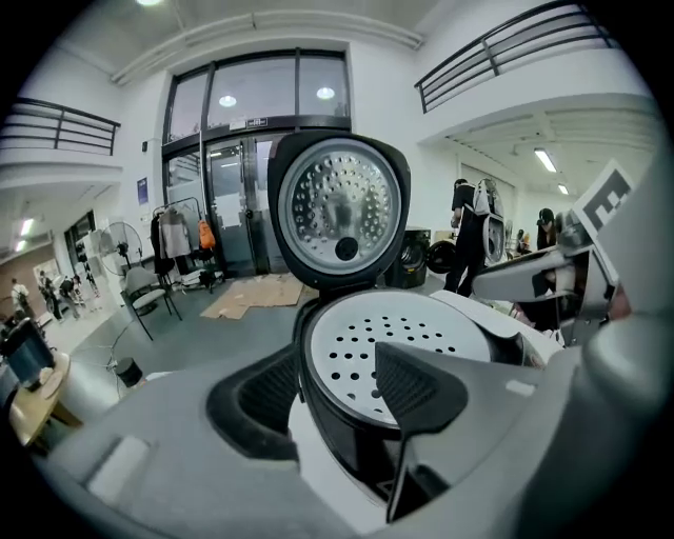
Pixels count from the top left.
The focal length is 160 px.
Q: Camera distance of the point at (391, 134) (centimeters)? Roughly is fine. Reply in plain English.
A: Seen from the camera, the point at (391, 134) lies at a depth of 213 centimeters.
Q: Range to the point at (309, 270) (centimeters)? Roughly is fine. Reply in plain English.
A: The estimated depth of the point at (309, 270) from the camera is 27 centimeters.
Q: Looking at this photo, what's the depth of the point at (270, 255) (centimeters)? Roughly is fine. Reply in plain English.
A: Along the camera's viewing axis, the point at (270, 255) is 273 centimeters out.
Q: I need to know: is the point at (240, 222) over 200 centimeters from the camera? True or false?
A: true
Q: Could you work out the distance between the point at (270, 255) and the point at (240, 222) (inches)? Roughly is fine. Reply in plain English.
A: The point at (270, 255) and the point at (240, 222) are 30 inches apart.
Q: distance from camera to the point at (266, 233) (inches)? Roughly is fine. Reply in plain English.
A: The point at (266, 233) is at a depth of 102 inches.
